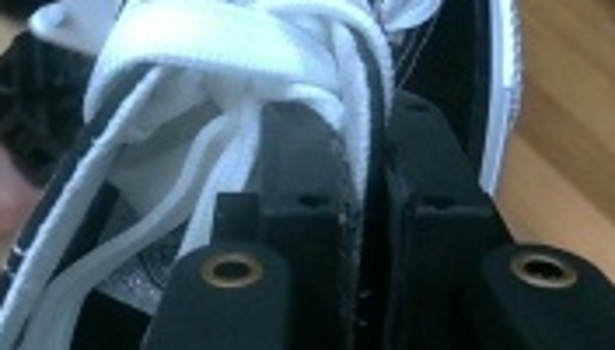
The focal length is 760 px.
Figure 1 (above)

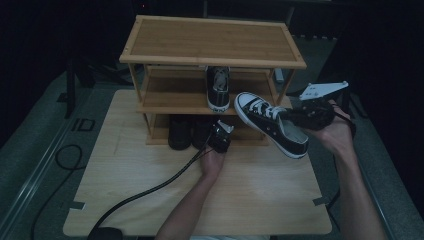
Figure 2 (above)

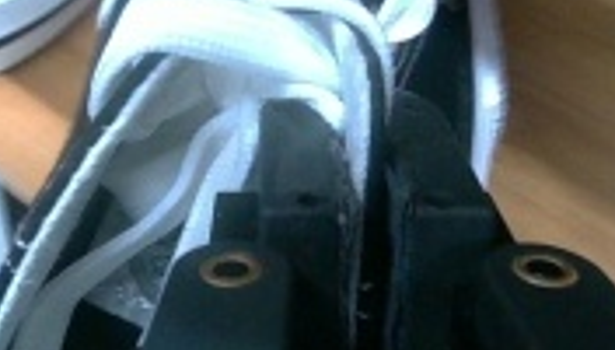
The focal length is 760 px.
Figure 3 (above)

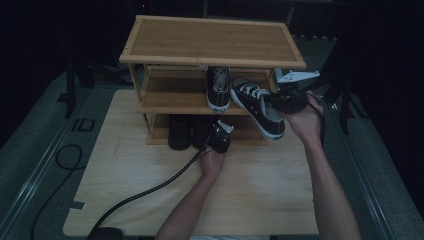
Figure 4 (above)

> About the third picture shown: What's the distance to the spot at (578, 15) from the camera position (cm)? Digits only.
24.0
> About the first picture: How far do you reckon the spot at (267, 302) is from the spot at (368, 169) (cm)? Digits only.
3.1
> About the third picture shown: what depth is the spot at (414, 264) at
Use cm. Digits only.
8.0
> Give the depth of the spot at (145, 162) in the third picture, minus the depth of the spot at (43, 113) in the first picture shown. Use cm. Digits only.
-18.0
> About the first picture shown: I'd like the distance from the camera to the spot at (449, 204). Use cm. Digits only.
8.1
